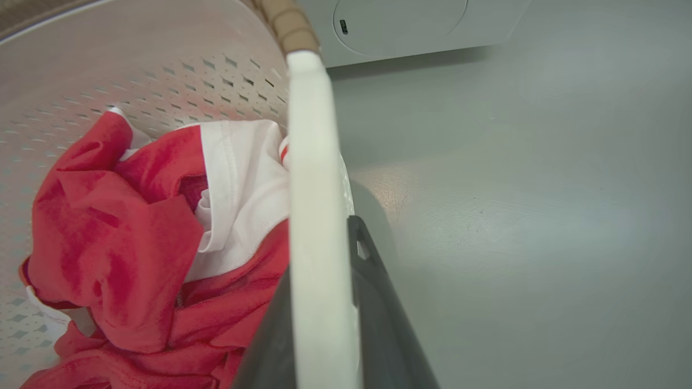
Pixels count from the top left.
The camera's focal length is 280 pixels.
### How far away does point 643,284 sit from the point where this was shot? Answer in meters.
0.167 meters

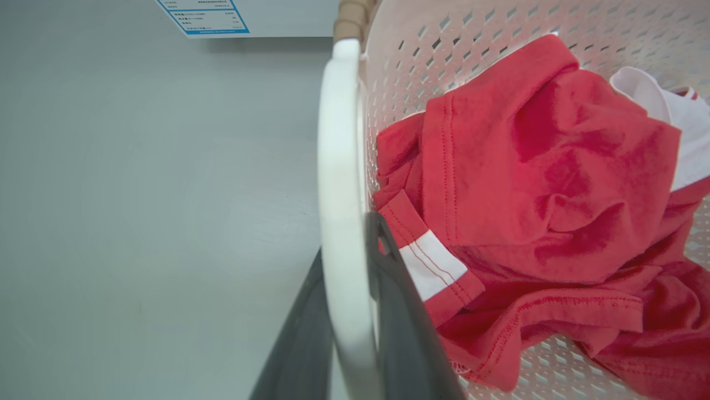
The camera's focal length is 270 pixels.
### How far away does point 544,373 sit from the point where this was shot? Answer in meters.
0.157 meters

